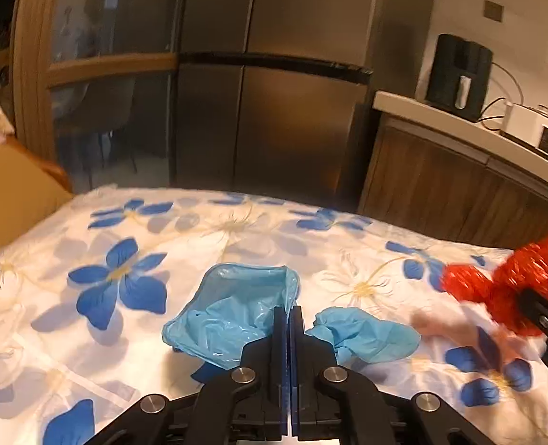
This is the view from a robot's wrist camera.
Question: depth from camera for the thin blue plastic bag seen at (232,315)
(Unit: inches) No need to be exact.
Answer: about 5 inches

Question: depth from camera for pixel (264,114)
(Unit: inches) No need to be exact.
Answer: about 31 inches

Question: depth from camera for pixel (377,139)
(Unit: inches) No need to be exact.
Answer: about 30 inches

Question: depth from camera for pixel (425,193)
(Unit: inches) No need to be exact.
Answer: about 29 inches

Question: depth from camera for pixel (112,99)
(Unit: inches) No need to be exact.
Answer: about 35 inches

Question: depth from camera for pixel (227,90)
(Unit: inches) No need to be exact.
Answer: about 33 inches

